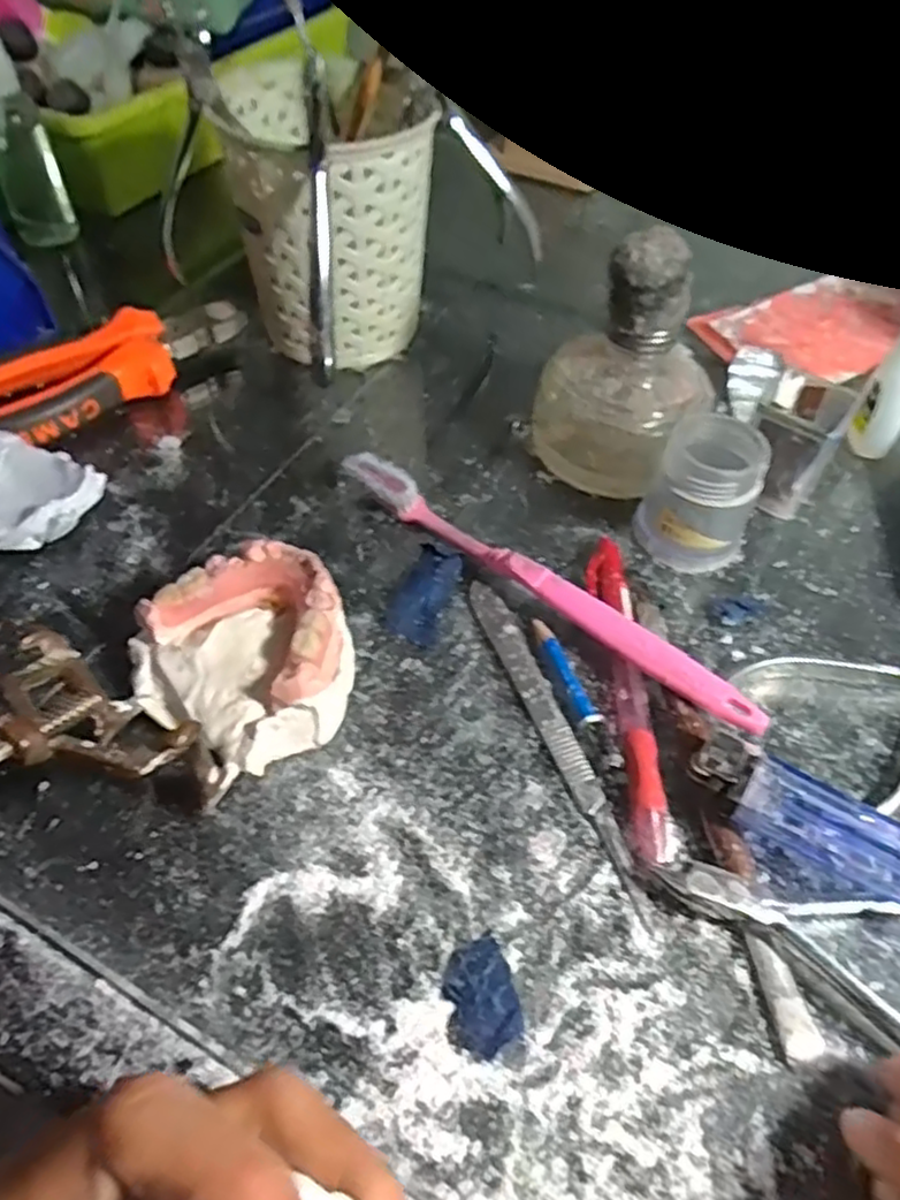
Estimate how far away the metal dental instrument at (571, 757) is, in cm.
27.3
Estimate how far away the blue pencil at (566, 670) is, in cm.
28.5
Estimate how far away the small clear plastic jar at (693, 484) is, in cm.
31.9
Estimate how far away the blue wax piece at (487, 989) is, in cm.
21.8
